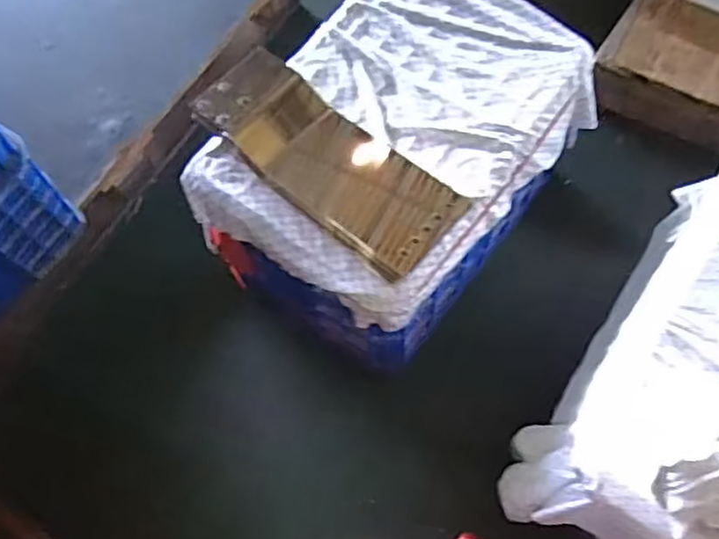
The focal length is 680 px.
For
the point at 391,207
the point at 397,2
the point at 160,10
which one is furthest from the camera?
the point at 160,10

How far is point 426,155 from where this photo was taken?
1049 mm

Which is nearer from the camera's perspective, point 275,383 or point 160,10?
point 275,383

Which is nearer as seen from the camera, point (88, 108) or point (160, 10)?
point (88, 108)

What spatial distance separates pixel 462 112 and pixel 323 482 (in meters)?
0.76

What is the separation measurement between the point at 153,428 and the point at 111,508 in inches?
6.47

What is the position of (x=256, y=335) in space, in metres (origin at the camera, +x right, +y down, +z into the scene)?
(-0.205, 0.132, 1.353)

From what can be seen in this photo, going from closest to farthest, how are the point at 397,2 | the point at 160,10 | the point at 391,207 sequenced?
the point at 391,207 → the point at 397,2 → the point at 160,10

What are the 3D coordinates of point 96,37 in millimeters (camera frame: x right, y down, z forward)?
(-537, -474, 1422)

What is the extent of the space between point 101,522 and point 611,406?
94.9 cm

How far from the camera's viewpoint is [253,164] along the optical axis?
1.02m

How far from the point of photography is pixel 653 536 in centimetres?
82.6

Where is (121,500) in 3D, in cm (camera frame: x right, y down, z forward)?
(-45.4, 44.1, 128.5)

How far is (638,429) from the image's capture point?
864 millimetres

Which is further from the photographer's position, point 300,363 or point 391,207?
point 300,363

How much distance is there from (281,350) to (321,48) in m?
0.58

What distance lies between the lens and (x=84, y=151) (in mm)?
1346

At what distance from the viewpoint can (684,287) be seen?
0.94m

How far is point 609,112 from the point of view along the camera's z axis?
4.707 feet

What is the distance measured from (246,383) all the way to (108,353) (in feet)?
0.88

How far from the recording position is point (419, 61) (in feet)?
3.67

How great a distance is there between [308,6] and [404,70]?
24.09 inches

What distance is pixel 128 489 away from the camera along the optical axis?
1293 mm
